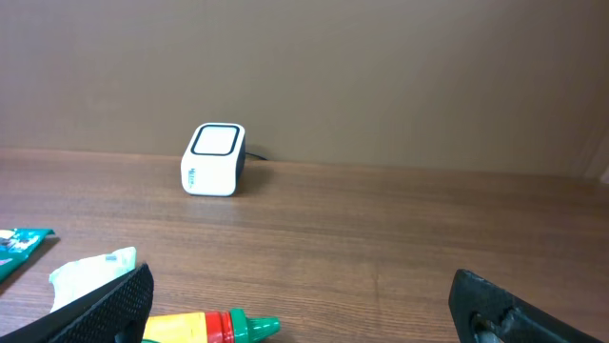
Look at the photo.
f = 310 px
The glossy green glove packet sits 43.9 cm from the gripper's fingertips.
